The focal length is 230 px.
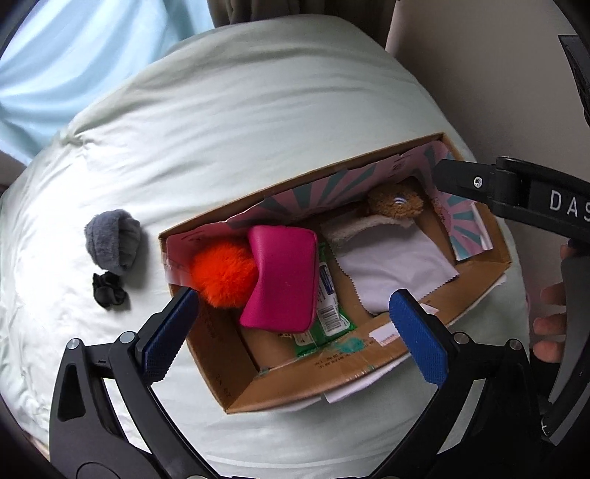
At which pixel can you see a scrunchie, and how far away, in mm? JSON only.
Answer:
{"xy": [109, 295], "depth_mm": 241}

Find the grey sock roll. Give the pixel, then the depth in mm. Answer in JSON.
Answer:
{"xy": [113, 240], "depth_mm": 223}

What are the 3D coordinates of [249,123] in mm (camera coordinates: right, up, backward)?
(-71, 161, -324)

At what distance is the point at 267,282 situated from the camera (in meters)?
0.18

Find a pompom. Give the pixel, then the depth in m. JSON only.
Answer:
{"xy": [221, 275], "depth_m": 0.195}

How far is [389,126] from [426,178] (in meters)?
0.12

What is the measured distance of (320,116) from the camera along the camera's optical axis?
0.32m

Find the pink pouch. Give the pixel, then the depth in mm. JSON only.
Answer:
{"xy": [284, 276], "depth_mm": 191}

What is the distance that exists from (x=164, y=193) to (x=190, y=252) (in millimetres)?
159

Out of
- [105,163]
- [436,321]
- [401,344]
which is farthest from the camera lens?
[105,163]

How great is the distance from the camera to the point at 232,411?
13.7 cm

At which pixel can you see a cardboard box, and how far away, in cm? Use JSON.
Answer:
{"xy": [306, 391], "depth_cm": 14.4}

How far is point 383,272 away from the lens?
0.785 feet

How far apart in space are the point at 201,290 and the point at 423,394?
0.31 metres

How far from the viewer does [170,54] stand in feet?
1.13

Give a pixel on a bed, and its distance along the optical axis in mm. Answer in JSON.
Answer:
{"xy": [258, 129], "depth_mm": 321}

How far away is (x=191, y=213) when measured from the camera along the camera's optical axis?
0.951 feet

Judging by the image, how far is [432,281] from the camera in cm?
21.5

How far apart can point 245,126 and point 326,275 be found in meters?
0.25

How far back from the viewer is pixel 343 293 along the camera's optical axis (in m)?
0.25

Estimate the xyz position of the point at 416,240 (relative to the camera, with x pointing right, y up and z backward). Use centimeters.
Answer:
(14.8, -1.7, -24.8)

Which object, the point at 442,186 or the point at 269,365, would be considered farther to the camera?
the point at 269,365

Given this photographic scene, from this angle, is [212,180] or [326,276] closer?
[326,276]
